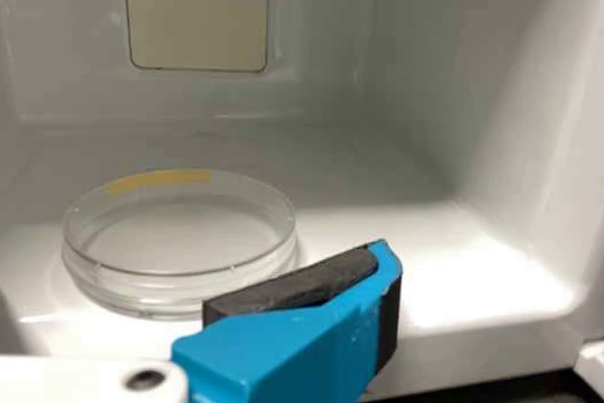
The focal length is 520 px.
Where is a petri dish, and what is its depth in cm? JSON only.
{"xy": [161, 241], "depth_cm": 24.1}
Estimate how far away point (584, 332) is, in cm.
23.2
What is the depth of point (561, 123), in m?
0.231
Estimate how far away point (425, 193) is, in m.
0.331
